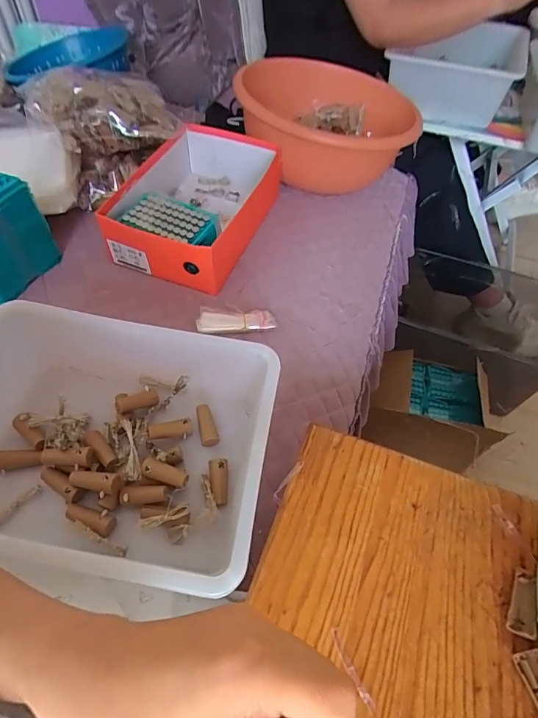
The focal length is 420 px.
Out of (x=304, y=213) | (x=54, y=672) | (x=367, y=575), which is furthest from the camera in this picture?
(x=304, y=213)

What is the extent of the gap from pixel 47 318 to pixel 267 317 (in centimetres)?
28.5

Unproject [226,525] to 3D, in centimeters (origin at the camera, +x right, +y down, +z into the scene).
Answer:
(-4.6, 18.1, 45.3)

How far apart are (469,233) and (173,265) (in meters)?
0.766

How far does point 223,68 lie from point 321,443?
106.0cm

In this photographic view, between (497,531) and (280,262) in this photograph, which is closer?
(497,531)

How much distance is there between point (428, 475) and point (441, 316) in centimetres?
92.6

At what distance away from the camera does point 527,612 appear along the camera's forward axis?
0.335m

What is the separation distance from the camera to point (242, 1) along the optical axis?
884 millimetres

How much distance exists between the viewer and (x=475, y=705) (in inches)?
11.88

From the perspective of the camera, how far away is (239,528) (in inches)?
14.60

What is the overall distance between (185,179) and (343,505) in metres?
0.668

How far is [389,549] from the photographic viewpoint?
0.365 meters

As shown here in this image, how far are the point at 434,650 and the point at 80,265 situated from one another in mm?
687

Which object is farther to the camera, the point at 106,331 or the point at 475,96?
the point at 475,96

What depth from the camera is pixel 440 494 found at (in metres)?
0.396

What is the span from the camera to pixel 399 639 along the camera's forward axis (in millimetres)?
325

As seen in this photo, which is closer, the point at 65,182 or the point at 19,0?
the point at 65,182

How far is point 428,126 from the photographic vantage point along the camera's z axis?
900 mm

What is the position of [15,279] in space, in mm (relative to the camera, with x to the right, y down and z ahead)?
(-357, -112, 584)

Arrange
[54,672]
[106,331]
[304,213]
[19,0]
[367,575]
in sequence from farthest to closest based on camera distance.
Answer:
[19,0] > [304,213] > [106,331] > [367,575] > [54,672]

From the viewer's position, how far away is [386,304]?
2.358ft

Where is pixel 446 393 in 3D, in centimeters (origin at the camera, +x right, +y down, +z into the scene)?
(40.0, 7.9, 93.6)
